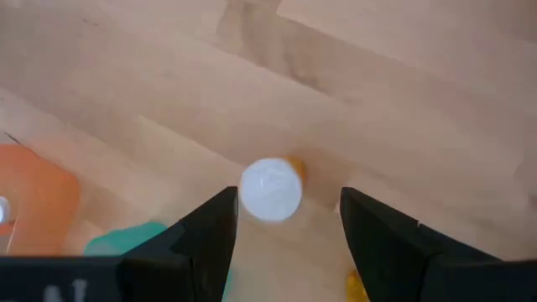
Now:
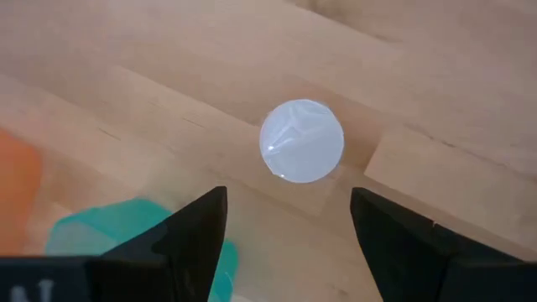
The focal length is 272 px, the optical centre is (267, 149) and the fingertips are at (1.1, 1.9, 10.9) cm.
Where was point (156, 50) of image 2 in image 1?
[169, 103]
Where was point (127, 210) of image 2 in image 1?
[144, 233]
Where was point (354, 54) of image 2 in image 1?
[325, 113]
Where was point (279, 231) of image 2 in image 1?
[265, 257]
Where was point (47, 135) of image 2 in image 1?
[84, 166]
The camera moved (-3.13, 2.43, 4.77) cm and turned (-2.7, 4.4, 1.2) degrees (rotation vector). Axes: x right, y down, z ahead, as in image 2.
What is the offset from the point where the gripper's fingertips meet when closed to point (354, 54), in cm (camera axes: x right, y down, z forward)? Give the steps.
Same point in image 1: (325, 113)
Lens distortion: small
With the camera's turn undone = (325, 113) rotated by (2.7, -4.4, -1.2) degrees = (303, 99)
Disparity in x = 303 - 354 = -51 px
Pixels from centre = 303 - 267 = 36 px
Depth = (focal length · move right - pixels from centre · move ahead) / disparity = (272 · (-3.13) - 36 · 4.77) / (-51) = (-851.36 - 171.72) / (-51) = -1023.08 / (-51) = 20.1 cm
Right of the camera = (x - centre x) · depth / focal length = (354 - 267) · 20.1 / 272 = 6.4 cm
Down from the camera = (y - centre y) · depth / focal length = (54 - 149) · 20.1 / 272 = -7.0 cm
From the fingertips = (right, down, depth) - fingertips = (6.4, -7.0, 20.1) - (1.1, 1.9, 10.9) = (5.3, -8.9, 9.2) cm
Between the fingers? no
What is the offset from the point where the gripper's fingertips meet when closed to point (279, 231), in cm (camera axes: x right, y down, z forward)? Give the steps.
Same point in image 1: (265, 257)
Lens distortion: small
With the camera's turn undone = (265, 257) rotated by (2.7, -4.4, -1.2) degrees = (246, 243)
Disparity in x = 246 - 279 = -33 px
Pixels from centre = 246 - 267 = -21 px
Depth = (focal length · move right - pixels from centre · move ahead) / disparity = (272 · (-3.13) - (-21) · 4.77) / (-33) = (-851.36 - (-100.17)) / (-33) = -751.19 / (-33) = 22.8 cm
Right of the camera = (x - centre x) · depth / focal length = (279 - 267) · 22.8 / 272 = 1.0 cm
Down from the camera = (y - centre y) · depth / focal length = (231 - 149) · 22.8 / 272 = 6.9 cm
From the fingertips = (right, down, depth) - fingertips = (1.0, 6.9, 22.8) - (1.1, 1.9, 10.9) = (-0.1, 5.0, 11.9) cm
Between the fingers? no
